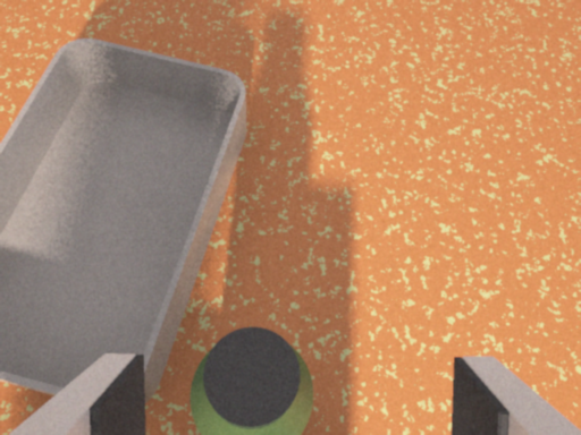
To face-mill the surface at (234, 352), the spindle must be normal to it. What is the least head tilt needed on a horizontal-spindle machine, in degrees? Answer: 90
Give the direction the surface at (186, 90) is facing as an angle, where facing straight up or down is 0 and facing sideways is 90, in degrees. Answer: 90
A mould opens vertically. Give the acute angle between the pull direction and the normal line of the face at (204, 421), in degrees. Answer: 70
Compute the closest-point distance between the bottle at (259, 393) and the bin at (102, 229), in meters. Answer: 0.03
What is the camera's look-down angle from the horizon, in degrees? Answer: 64
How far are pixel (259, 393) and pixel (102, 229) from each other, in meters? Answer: 0.22
